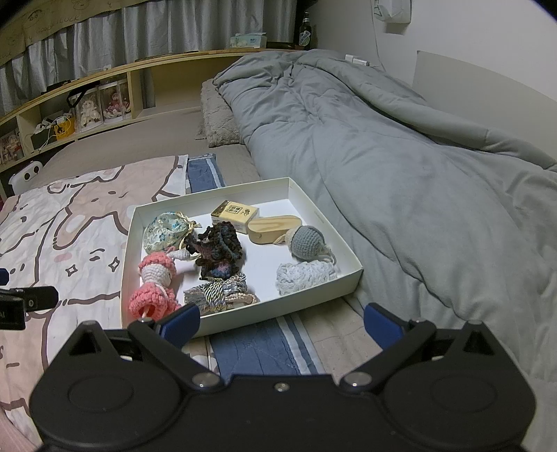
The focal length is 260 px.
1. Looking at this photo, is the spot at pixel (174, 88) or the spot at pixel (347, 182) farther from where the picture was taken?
spot at pixel (174, 88)
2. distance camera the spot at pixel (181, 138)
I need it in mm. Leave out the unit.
872
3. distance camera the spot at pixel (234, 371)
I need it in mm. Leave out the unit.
266
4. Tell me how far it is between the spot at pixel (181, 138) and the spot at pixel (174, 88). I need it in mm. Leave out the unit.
578
